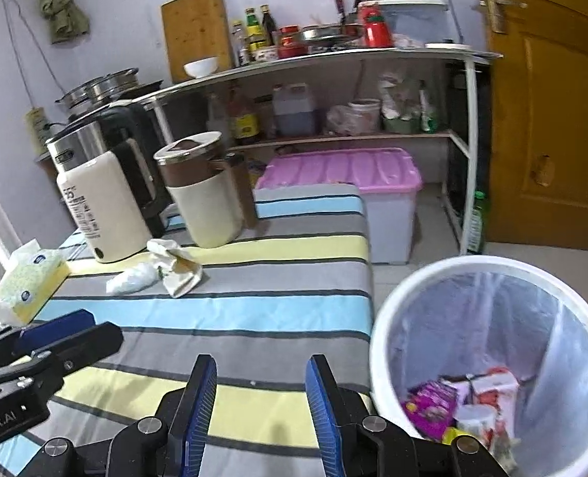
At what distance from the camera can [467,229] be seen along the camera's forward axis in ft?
3.322

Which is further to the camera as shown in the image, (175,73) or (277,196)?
(175,73)

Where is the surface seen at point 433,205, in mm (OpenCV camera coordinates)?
(659, -172, 1400)

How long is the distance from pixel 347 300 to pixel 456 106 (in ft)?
3.625

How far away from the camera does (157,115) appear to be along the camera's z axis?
981mm

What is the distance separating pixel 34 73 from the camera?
3.310 ft

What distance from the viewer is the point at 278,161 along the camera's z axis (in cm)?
123.2

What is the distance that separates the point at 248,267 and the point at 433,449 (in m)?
0.305

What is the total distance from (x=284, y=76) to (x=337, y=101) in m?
0.245

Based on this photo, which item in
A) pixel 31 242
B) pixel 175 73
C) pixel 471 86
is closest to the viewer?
pixel 31 242

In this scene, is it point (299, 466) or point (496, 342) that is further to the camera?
point (496, 342)

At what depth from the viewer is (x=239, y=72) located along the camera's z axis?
2.793ft

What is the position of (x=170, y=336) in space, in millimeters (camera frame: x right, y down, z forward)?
(-121, 94, 283)

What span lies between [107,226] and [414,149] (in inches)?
49.26

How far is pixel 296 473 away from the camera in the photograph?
0.161 m

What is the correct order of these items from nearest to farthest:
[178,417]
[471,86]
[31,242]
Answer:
1. [178,417]
2. [31,242]
3. [471,86]

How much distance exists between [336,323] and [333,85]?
1.224 m

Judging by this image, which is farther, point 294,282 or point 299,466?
point 294,282

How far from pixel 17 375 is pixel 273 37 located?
1.366 metres

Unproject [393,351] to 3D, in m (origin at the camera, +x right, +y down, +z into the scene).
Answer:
(0.089, 0.096, 0.255)

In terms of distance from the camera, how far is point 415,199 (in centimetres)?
93.0

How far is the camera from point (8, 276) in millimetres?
349

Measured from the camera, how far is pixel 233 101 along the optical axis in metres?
1.186
